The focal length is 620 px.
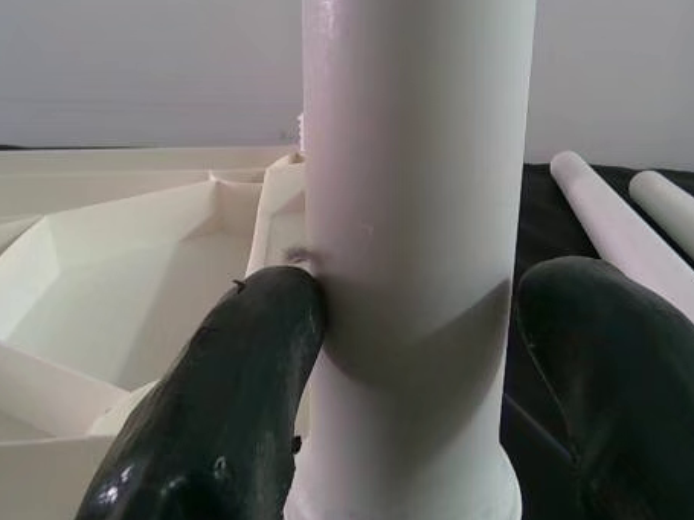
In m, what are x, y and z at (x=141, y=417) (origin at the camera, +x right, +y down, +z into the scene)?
(-0.022, 0.017, 0.068)

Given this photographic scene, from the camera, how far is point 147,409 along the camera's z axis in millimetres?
68

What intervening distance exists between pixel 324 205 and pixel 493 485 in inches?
2.19

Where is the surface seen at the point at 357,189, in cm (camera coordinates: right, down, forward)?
(0.2, -1.0, 9.0)

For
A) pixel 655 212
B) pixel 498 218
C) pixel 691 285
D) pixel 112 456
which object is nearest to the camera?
pixel 112 456

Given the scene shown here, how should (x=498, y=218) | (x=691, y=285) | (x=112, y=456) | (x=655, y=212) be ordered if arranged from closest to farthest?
(x=112, y=456) < (x=498, y=218) < (x=691, y=285) < (x=655, y=212)

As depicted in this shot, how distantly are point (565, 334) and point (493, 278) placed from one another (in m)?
0.017

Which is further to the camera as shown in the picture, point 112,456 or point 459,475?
point 459,475

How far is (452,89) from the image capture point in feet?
0.271

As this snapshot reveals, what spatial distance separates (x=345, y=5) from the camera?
0.082m

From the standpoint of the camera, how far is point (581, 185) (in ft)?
1.541

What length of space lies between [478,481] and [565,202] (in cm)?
43.9

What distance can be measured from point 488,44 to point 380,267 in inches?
1.38

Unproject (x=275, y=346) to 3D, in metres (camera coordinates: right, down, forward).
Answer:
(-0.009, 0.010, 0.075)

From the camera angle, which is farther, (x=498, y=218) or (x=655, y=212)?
(x=655, y=212)

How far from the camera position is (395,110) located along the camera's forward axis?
84 mm

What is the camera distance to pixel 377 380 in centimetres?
9.6

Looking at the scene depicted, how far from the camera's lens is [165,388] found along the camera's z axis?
0.069 metres

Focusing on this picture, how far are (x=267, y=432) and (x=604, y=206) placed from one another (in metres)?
0.419

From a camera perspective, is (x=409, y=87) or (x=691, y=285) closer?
(x=409, y=87)

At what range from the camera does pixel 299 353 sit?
8.2 centimetres

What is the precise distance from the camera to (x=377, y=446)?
0.099 m
